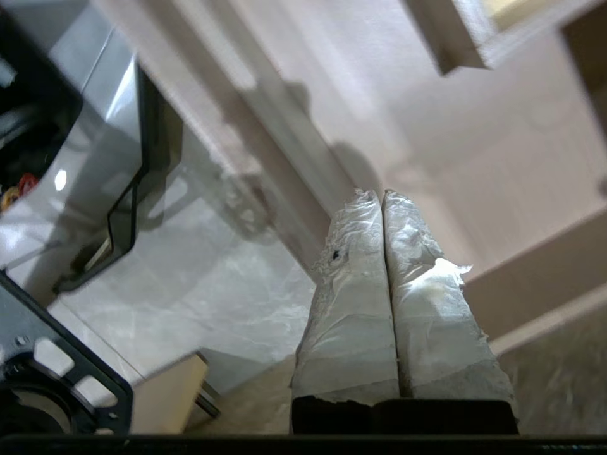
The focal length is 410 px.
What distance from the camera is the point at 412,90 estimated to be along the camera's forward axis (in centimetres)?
43.4

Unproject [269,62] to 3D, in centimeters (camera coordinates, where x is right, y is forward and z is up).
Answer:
(-3.4, 41.7, 16.6)

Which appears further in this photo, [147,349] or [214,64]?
[147,349]

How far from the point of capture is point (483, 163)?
45.5 centimetres

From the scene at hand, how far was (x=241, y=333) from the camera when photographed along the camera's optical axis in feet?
2.902

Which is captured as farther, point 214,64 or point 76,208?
point 76,208

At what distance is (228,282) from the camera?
842 millimetres

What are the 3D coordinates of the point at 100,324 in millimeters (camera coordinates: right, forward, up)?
(-425, 908, -205)

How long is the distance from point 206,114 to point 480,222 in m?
0.355

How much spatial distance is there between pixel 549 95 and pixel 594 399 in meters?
0.338

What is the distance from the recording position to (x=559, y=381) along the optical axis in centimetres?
45.8

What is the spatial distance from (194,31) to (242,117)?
2.79 inches

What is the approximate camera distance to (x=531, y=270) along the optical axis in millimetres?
464

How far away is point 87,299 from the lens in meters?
0.889

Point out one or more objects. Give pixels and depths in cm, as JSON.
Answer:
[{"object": "tiled floor", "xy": [203, 296], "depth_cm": 86.0}]

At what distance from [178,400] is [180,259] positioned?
273 millimetres

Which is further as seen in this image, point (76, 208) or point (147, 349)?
point (147, 349)

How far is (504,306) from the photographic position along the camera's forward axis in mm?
448
